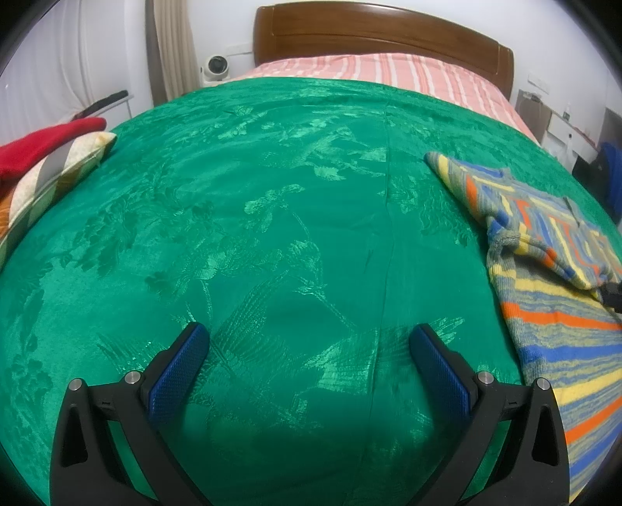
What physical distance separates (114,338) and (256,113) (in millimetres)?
346

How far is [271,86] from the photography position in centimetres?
52.0

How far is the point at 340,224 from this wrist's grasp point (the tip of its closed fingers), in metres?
0.060

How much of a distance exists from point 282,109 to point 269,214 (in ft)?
0.890

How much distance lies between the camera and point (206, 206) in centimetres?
15.5

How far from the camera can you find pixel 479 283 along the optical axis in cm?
10.9

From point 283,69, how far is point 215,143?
1.227m

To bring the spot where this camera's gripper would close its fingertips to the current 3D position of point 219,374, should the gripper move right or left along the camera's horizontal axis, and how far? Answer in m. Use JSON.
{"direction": "left", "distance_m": 0.033}

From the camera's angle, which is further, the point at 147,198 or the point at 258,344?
the point at 147,198

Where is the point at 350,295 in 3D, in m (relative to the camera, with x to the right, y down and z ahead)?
(0.020, 0.016, 0.106)

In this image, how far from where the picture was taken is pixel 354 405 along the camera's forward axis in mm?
75

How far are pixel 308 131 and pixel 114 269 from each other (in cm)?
23.7

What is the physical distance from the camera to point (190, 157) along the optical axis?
0.214 m

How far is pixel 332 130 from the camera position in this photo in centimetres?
25.3

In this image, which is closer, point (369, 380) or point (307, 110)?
point (369, 380)

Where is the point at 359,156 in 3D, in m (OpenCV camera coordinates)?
(0.050, -0.096, 0.206)

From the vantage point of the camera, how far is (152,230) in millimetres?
141

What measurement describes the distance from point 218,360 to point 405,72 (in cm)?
135.4

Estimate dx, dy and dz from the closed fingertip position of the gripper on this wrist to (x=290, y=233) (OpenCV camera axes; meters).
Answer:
(-0.008, -0.049, 0.005)

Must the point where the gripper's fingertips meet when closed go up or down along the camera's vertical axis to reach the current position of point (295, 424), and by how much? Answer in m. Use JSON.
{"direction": "down", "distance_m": 0.023}

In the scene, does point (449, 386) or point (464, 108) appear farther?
point (464, 108)

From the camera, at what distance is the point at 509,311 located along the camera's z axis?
0.090 metres

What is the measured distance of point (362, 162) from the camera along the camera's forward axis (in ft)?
0.649

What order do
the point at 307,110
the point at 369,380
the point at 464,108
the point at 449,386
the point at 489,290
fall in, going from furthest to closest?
the point at 464,108, the point at 307,110, the point at 489,290, the point at 369,380, the point at 449,386

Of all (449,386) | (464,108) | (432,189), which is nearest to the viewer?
(449,386)

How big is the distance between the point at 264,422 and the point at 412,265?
0.329 feet

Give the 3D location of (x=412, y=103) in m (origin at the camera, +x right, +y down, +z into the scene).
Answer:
(0.259, -0.378, 0.455)
